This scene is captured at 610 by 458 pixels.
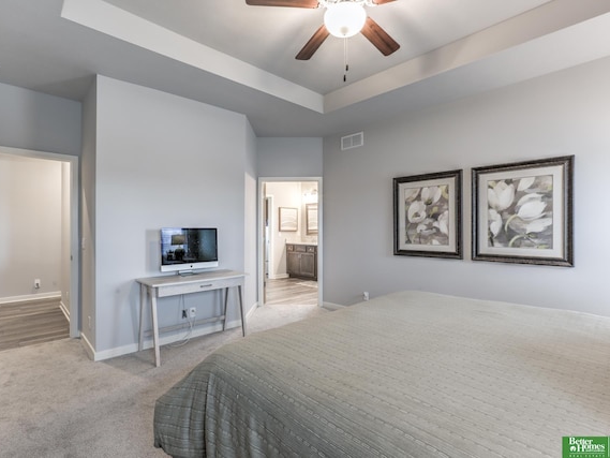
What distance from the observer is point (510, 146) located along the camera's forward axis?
3211mm

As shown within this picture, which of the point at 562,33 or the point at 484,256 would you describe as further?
the point at 484,256

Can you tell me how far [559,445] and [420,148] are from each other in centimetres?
353

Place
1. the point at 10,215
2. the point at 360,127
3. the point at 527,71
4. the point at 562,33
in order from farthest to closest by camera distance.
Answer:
the point at 10,215
the point at 360,127
the point at 527,71
the point at 562,33

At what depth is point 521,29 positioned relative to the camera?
254 cm

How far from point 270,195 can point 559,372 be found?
23.1 ft

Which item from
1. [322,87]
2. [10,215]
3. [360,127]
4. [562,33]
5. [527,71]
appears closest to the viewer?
[562,33]

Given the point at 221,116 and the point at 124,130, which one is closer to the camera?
the point at 124,130

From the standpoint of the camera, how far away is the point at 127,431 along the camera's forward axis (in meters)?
1.96

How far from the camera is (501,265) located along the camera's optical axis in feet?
10.7

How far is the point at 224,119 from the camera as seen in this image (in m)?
3.93

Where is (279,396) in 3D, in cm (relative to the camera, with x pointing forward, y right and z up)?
(113, -9, -58)

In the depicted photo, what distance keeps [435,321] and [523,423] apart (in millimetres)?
1019

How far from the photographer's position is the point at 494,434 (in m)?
0.83

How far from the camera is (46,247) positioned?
5.58 meters

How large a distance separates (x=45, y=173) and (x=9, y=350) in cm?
350

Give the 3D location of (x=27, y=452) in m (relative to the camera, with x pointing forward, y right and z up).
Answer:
(1.78, -1.53, -1.23)

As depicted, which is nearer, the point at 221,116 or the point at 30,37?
the point at 30,37

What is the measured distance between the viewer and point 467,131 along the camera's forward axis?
11.5ft

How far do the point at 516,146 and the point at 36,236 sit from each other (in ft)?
23.1

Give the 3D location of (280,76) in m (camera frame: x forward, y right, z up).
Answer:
(3.52, -0.27, 1.64)

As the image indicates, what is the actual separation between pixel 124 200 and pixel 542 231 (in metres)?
3.94

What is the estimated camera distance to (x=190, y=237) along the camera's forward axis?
11.4ft
